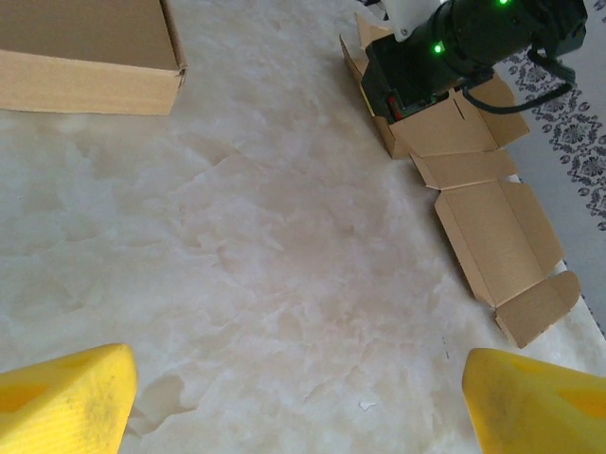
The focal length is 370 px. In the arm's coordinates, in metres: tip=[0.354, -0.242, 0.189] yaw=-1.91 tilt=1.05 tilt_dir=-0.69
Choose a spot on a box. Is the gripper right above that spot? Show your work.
Box: at (77, 56)
Spot straight below the gripper: (153, 402)
Offset right in the picture ≈ -0.095 m
Offset up in the picture ≈ 0.191 m
Picture right, in the arm's axes = (cos(yaw), sin(yaw)) = (cos(-1.91), sin(-1.91)) = (-0.333, -0.943)
Picture up, in the arm's axes = (-sin(yaw), cos(yaw)) = (0.943, -0.333)
Move = offset right × picture right + offset up × picture up = -0.095 × (-0.333, -0.943) + 0.191 × (0.943, -0.333) = (0.212, 0.026) m
Goal = tip + move = (0.354, -0.242) + (0.212, 0.026) = (0.566, -0.216) m
Distance to move = √(0.212² + 0.026²) = 0.214 m
Lined up (within 0.02 m)? 0.214 ≥ 0.02, so no
